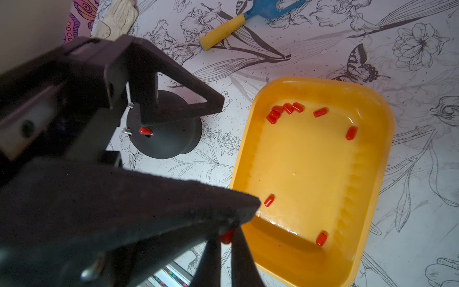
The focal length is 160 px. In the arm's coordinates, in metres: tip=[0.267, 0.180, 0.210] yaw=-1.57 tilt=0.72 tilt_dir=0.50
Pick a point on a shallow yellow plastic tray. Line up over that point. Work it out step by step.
Shallow yellow plastic tray: at (298, 162)
Spot straight below the gripper: (270, 189)
Error right in the picture ≈ 0.047 m
Error up in the picture ≈ 0.044 m
Picture right, in the arm's axes = (cos(yaw), sin(yaw)) = (cos(-1.57), sin(-1.57)) = (0.001, -1.000)
Picture up, in the arm's axes = (-sin(yaw), cos(yaw)) = (1.000, 0.001)
Move = error right · picture right + error up · picture up = 0.047 · (0.001, -1.000) + 0.044 · (1.000, 0.001) = (0.044, -0.047) m
Goal = tip + move = (0.267, 0.180) + (0.044, -0.047) = (0.311, 0.133) m
Length of the move = √(0.044² + (-0.047)²) = 0.064 m
Lined up already (within 0.02 m)? 0.064 ≥ 0.02, so no
